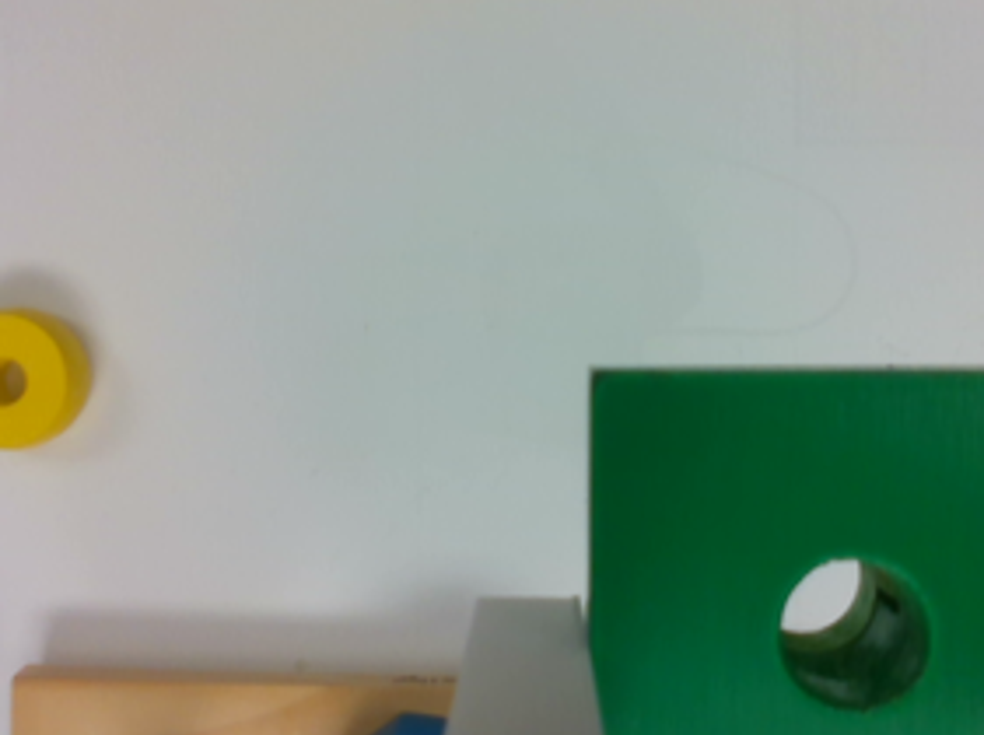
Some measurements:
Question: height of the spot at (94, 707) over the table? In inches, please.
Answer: Its height is 0.7 inches.

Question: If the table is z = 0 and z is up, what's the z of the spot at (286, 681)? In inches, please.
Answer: Its height is 0.6 inches.

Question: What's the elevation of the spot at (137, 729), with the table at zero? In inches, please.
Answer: It's 0.7 inches up.

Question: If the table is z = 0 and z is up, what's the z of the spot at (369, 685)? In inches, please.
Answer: Its height is 0.7 inches.

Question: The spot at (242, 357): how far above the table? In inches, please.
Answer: Its height is 0.0 inches.

